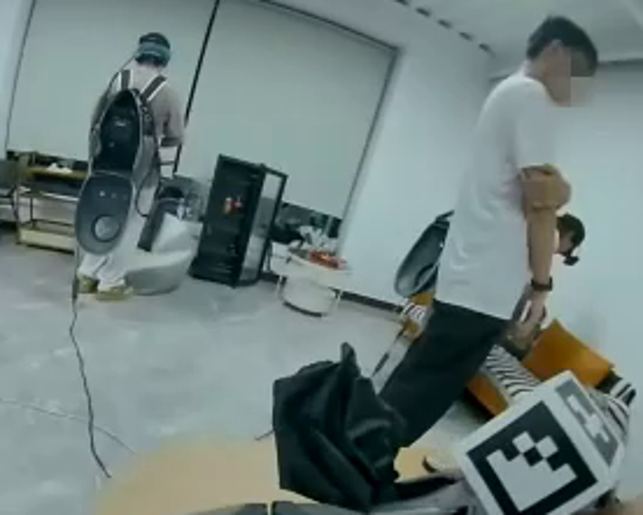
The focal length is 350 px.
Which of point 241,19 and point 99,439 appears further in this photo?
point 241,19

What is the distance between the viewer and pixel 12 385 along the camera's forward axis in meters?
0.97

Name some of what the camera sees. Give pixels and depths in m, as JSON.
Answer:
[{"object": "umbrella", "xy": [336, 432], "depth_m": 0.240}]

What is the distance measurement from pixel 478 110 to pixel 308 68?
1.75 meters

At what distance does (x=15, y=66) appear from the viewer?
7.840 ft

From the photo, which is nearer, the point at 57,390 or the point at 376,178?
the point at 57,390

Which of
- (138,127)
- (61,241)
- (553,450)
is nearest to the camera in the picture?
(553,450)

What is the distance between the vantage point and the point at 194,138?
3151mm

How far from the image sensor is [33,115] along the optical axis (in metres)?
2.58

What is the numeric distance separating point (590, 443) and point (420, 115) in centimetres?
373.4

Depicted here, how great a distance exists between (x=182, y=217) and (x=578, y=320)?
328.4cm

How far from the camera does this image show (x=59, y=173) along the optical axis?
2391 millimetres

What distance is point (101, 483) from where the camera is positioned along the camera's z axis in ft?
2.52

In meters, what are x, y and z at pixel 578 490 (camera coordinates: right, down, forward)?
(0.132, 0.104, 0.131)

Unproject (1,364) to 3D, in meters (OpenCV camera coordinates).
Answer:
(-1.316, 0.380, 1.049)

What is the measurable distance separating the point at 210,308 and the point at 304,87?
2274 mm

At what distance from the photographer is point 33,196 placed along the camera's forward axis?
2425mm

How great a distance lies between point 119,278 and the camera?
1.98 metres
